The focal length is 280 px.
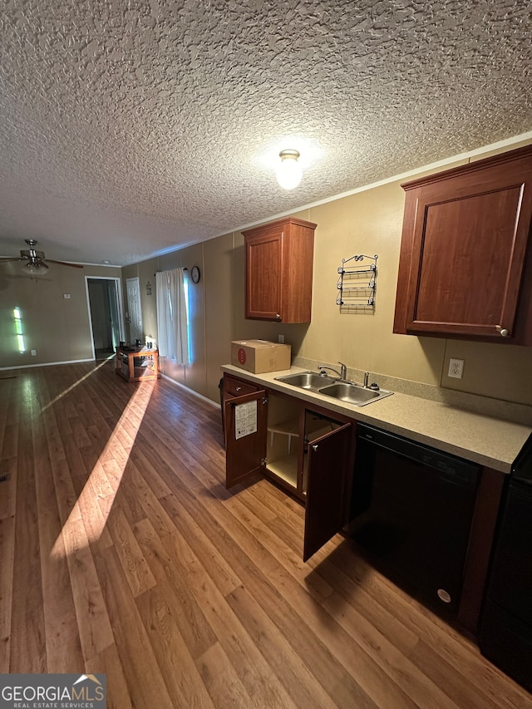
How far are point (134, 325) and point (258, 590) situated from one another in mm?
6447

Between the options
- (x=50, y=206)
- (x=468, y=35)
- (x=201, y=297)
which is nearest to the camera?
(x=468, y=35)

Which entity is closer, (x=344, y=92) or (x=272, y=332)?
(x=344, y=92)

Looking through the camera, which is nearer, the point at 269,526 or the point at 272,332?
the point at 269,526

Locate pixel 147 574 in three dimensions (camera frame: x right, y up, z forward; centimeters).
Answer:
(-67, -124, 155)

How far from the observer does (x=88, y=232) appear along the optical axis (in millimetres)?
3627

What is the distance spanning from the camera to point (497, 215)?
130 cm

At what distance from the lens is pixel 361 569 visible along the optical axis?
1.62 meters

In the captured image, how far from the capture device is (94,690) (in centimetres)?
108

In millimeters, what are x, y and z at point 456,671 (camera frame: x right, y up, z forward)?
(806, -1339, 1163)

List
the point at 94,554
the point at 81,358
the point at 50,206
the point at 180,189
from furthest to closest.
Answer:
the point at 81,358, the point at 50,206, the point at 180,189, the point at 94,554

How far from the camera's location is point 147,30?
2.96 feet

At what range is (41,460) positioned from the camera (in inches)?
104

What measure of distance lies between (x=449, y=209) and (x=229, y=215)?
2098 millimetres

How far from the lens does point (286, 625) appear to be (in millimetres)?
1312

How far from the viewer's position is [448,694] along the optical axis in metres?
1.09

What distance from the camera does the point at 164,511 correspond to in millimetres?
2035

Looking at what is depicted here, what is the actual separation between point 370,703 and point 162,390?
4480mm

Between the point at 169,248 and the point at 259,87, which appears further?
the point at 169,248

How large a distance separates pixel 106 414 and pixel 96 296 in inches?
223

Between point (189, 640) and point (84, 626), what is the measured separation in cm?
51

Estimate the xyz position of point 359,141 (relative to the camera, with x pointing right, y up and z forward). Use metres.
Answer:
(0.53, 1.20, 1.55)

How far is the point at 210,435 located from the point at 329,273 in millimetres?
2202
